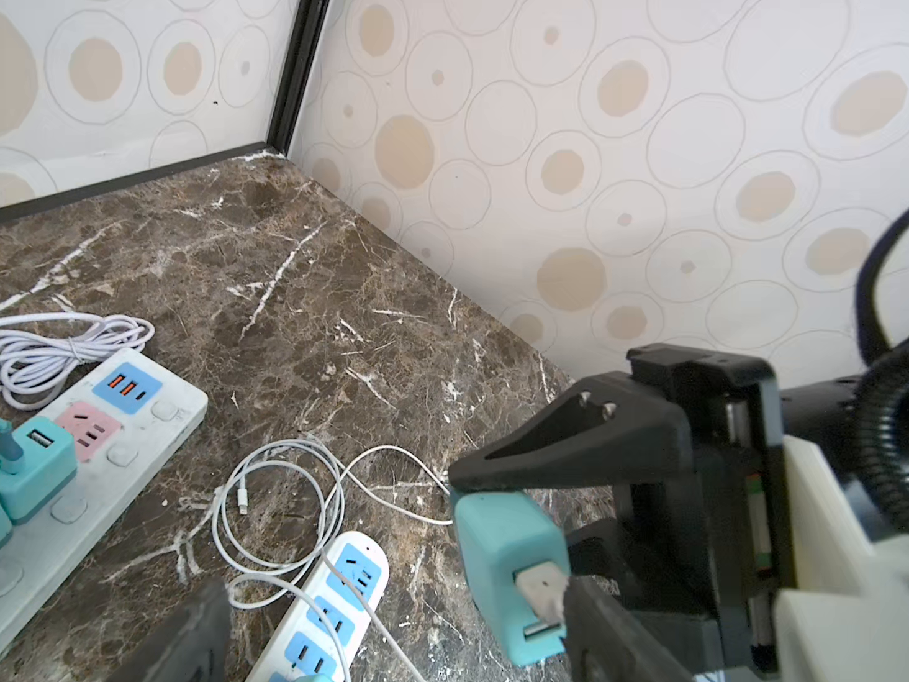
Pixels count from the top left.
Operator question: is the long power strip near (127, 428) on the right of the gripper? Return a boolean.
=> false
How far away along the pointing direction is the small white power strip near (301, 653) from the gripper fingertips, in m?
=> 0.096 m
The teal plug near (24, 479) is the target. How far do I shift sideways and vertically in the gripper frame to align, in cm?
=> left 19.4 cm, down 6.0 cm
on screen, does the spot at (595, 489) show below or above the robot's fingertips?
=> above
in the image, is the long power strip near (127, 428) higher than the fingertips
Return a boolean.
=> true
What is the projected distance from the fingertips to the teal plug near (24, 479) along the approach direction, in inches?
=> 4.1 in
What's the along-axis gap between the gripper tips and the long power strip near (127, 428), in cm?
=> 18.3 cm
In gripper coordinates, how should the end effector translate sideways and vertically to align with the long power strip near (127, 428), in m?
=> left 0.193 m, down 0.086 m
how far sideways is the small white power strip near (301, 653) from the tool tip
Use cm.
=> left 6.2 cm
